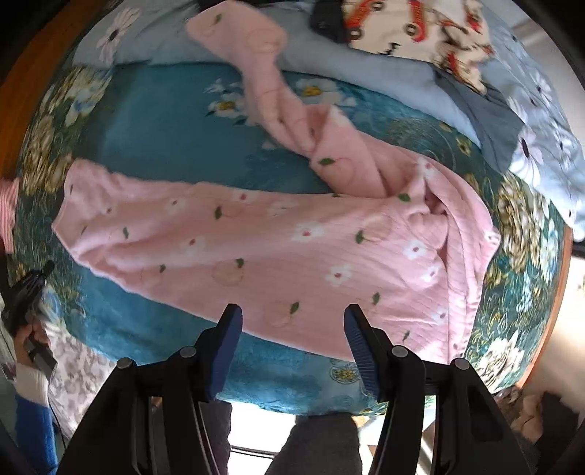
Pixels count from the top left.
- Please tell me the depth of the pale blue daisy-print bedding at <365, 69> as seen from the camera. (Unit: cm)
= 24.8
- quick q: point <309, 282> under 63 cm from the cam? Yes or no?
= Yes
- Quick one: depth of point <276, 381>, in cm?
= 32.1
